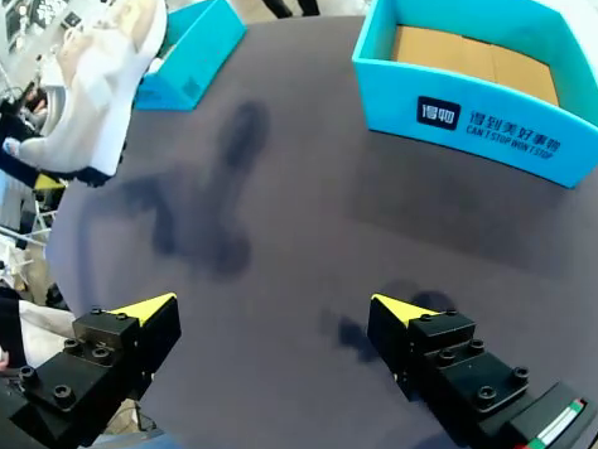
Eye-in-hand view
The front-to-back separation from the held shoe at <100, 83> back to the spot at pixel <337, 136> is 21.3 cm.
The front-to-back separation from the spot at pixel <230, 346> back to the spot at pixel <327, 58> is 9.3 cm.
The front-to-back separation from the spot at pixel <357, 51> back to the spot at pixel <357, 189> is 10.7 cm.
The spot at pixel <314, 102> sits 43.3 cm from the camera.
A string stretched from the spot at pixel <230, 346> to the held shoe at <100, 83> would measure 38.6 cm.
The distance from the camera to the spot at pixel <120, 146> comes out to 23.4 cm.
